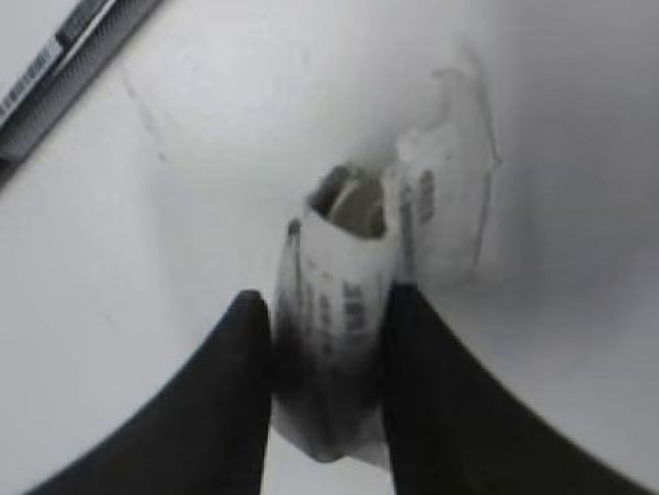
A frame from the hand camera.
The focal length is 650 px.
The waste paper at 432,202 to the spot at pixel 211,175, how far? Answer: Roughly 48 mm in a straight line.
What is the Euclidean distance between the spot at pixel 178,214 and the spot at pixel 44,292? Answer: They're about 36 mm apart.
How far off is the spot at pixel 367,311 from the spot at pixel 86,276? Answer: 73 mm or so.
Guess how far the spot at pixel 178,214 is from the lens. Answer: 137 mm.
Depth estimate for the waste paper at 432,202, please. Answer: The waste paper at 432,202 sits about 111 mm away.
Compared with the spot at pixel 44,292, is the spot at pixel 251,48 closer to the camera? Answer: yes
